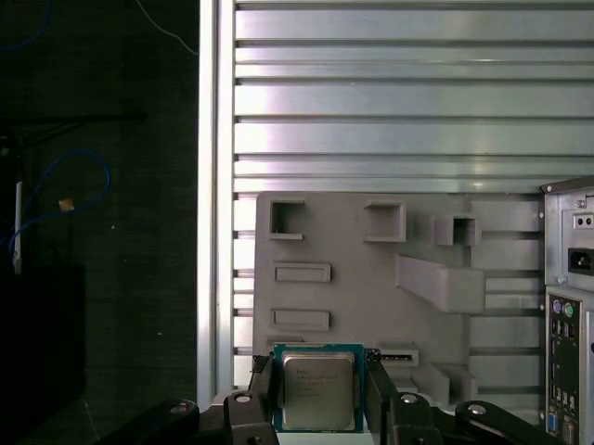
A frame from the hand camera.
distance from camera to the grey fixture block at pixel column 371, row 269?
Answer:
Roughly 37 centimeters
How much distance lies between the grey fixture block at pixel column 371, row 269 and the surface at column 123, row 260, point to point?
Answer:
Roughly 108 centimeters
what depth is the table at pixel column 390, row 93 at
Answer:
Roughly 38 centimeters
